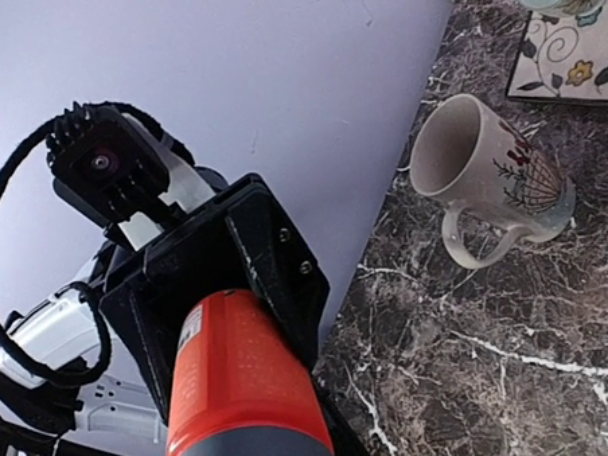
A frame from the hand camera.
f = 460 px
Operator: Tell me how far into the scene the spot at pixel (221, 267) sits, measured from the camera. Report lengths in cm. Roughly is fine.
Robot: Roughly 22 cm from the viewpoint.
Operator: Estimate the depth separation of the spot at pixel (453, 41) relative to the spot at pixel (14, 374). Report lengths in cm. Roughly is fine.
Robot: The spot at pixel (453, 41) is farther by 28 cm.
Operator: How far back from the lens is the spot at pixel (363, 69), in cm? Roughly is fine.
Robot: Estimated at 72 cm.
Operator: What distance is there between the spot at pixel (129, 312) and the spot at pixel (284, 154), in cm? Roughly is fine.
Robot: Close to 54 cm.
